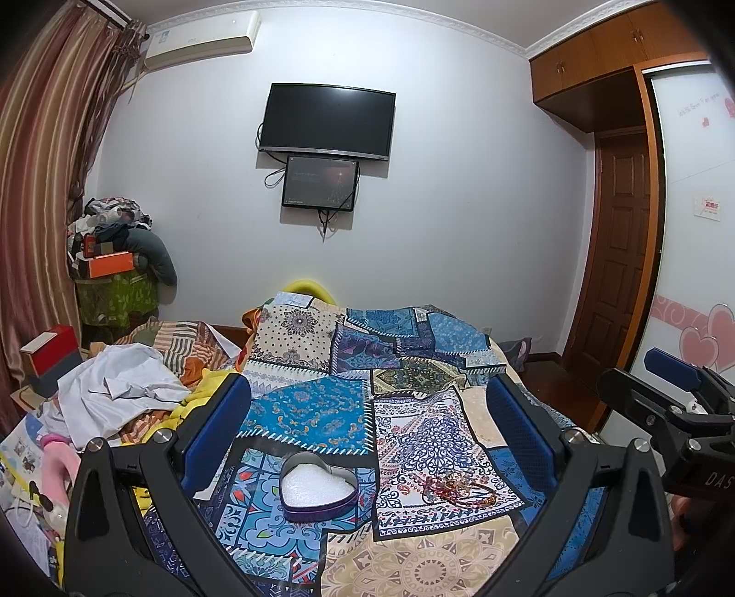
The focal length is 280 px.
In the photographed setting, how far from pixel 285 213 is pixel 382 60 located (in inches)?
46.02

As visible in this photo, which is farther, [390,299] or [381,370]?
[390,299]

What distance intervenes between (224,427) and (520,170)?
210.4cm

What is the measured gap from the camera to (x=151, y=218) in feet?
4.501

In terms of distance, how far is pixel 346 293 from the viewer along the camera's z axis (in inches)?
66.83

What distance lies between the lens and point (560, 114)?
1.485 meters

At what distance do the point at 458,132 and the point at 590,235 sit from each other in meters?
1.344

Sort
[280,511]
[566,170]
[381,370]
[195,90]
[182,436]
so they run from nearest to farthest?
[182,436] → [280,511] → [381,370] → [195,90] → [566,170]

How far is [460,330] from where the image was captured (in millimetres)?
947

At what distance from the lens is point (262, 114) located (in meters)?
1.327

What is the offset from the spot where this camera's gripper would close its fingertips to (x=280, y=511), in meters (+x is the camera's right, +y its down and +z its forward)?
(-0.106, 0.224, 0.124)

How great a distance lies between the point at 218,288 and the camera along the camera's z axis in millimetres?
1572

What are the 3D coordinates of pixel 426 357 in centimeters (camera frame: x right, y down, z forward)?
(15.7, 16.4, 73.6)

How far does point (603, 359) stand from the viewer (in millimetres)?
1474

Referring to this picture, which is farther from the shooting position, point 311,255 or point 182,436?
point 311,255

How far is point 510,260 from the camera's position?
70.27 inches

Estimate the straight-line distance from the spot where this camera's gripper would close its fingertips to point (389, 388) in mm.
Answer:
503

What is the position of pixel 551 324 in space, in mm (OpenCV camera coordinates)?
(1524, 235, 2001)

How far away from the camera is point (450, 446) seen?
35.2cm

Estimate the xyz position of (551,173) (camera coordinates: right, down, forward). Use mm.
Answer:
(1375, -921, 1653)

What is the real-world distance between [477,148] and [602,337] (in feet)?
5.224

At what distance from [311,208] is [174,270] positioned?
0.941 meters

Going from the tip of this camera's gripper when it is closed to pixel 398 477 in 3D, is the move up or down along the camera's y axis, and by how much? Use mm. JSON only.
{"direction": "down", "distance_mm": 192}

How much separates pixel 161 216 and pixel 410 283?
1665 mm

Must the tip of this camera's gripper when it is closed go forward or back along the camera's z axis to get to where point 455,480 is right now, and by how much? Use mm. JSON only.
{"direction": "forward", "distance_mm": 161}

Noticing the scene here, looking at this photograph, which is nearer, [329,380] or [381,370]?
[329,380]

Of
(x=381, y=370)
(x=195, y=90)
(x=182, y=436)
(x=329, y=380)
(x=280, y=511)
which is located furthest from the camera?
(x=195, y=90)
